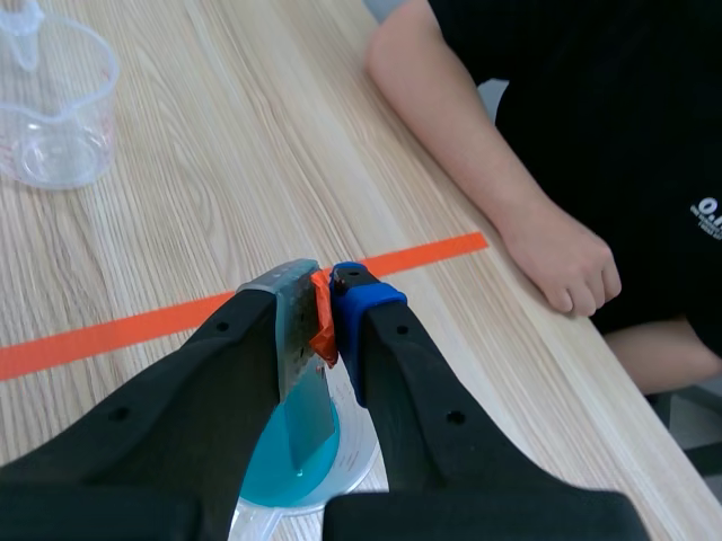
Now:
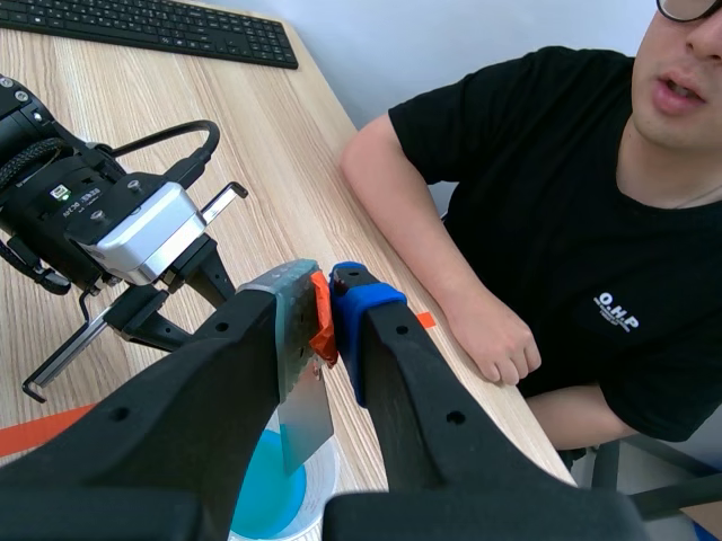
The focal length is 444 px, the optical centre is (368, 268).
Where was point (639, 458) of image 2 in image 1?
[699, 411]
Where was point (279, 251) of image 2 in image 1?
[294, 159]
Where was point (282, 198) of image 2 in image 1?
[296, 101]
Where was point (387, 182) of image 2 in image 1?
[424, 74]
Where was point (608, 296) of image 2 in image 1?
[711, 203]
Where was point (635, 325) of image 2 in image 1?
out of view
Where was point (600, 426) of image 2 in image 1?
[691, 367]
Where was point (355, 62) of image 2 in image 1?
out of view
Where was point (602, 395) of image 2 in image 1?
[694, 331]
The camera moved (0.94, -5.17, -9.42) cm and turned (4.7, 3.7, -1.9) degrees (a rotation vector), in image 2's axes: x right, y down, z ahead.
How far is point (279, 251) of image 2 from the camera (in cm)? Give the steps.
In image 1: (294, 159)
Lens distortion: small
Corrected for the turn = (294, 159) rotated by (-4.7, -3.7, 1.9) degrees = (269, 193)
Parallax in y = 193 - 251 = -58 px
Pixels from centre = 193 - 268 = -75 px
Depth = (focal length × move down - pixels from centre × move ahead) / parallax = (444 × (-5.17) - (-75) × (-9.42)) / (-58) = (-2295.48 - 706.5) / (-58) = -3001.98 / (-58) = 51.8 cm
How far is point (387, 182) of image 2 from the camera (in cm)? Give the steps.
In image 1: (424, 74)
Lens distortion: small
Corrected for the turn = (424, 74) rotated by (-4.7, -3.7, 1.9) degrees = (399, 118)
Parallax in y = 118 - 182 = -64 px
Pixels from centre = 118 - 268 = -150 px
Depth = (focal length × move down - pixels from centre × move ahead) / parallax = (444 × (-5.17) - (-150) × (-9.42)) / (-64) = (-2295.48 - 1413) / (-64) = -3708.48 / (-64) = 57.9 cm
